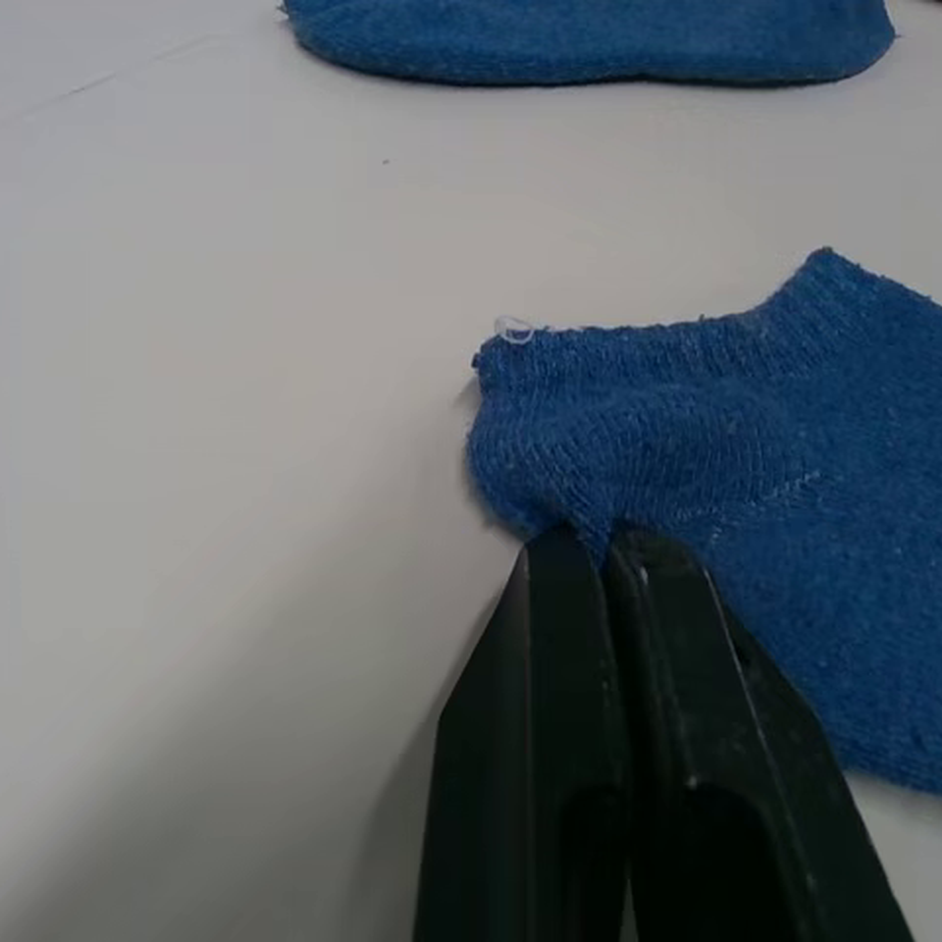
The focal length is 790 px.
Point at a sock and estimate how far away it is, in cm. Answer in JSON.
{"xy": [438, 40], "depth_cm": 19.5}
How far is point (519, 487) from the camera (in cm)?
9.9
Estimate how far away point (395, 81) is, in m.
0.20
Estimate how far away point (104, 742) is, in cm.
8.4
